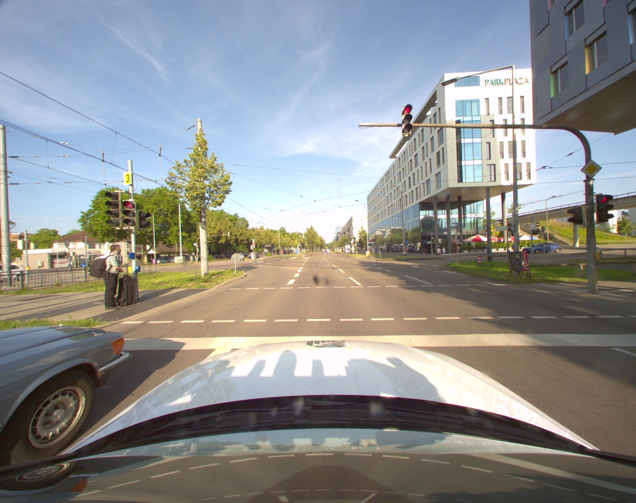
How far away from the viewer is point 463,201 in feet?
145

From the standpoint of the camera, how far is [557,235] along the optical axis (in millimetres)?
50191

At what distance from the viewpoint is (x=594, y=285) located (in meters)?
8.34

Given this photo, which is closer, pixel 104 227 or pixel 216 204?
pixel 216 204

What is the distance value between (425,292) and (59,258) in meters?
80.0

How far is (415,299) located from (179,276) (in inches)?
570

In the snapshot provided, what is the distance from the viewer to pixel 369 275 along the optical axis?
13407 mm

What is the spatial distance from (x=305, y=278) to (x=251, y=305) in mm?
5919

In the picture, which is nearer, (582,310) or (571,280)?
(582,310)

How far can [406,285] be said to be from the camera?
9605 millimetres

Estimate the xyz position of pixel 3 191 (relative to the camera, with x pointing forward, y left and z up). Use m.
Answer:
(13.44, 18.04, 3.26)

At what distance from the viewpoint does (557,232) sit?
168 feet

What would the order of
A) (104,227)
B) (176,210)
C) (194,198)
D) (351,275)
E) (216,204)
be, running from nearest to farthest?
(194,198) < (216,204) < (351,275) < (104,227) < (176,210)

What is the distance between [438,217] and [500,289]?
38.6 meters

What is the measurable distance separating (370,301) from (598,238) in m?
68.3

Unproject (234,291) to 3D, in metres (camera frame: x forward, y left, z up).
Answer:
(8.93, 3.30, -1.55)

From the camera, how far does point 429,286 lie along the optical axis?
9294 mm

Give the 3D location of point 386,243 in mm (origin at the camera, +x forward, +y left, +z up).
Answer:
(77788, -21052, 2126)

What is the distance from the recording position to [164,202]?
48.3 meters

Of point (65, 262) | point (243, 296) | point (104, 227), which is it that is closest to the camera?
point (243, 296)

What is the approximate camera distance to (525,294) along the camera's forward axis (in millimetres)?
7591

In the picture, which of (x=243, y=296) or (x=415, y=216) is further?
(x=415, y=216)

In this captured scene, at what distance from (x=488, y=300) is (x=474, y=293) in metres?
1.16
